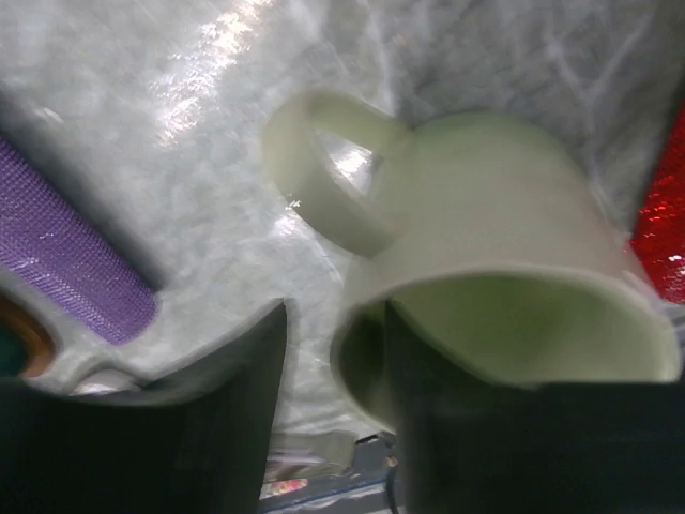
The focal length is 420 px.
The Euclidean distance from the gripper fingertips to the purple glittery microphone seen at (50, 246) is 13.7cm.
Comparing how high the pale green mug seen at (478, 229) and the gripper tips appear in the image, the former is higher.
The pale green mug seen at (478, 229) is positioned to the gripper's right.
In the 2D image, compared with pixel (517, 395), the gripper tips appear higher.
